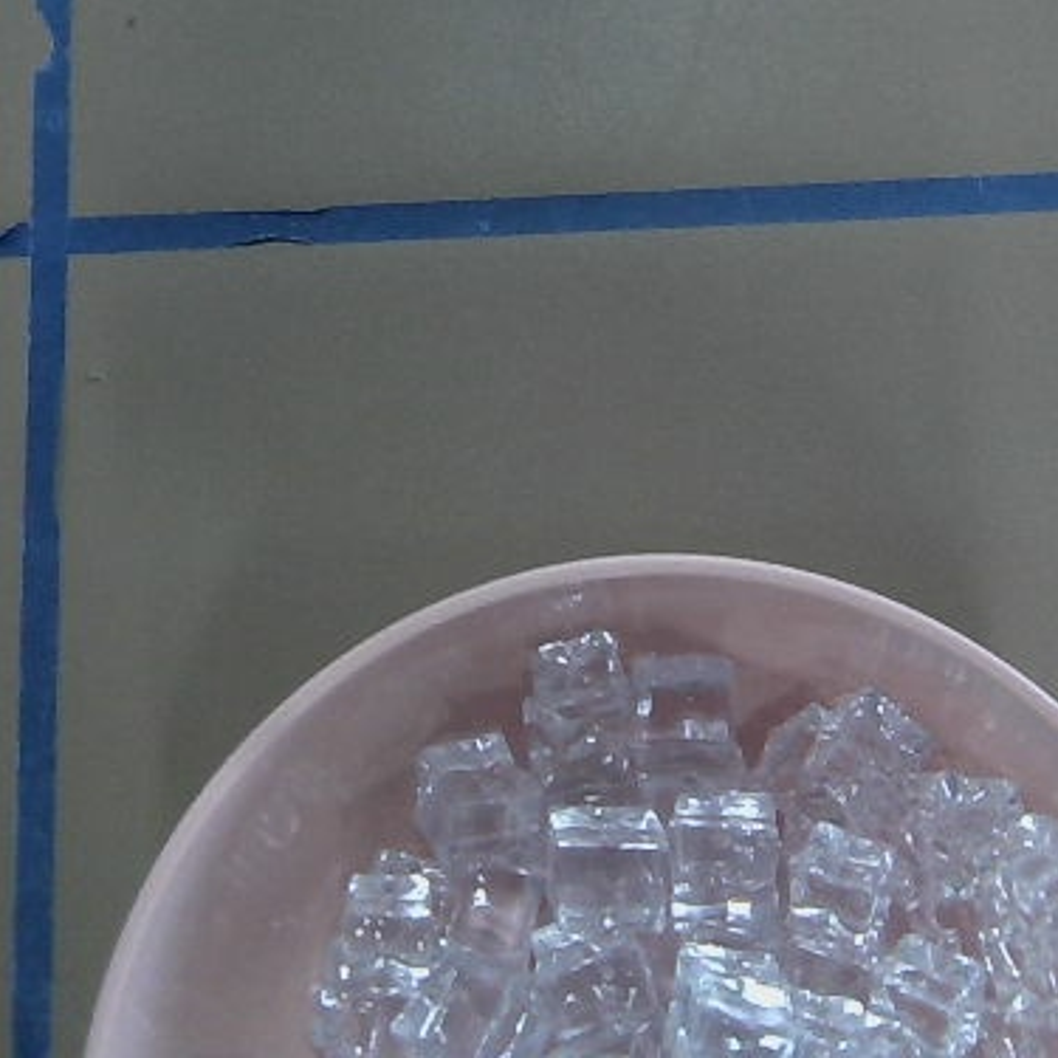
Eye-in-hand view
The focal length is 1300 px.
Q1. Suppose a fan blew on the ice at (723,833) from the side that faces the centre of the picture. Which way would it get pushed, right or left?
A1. Right

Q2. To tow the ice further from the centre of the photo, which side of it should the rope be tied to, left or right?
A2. Right

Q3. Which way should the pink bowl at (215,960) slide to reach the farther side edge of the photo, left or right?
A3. Right

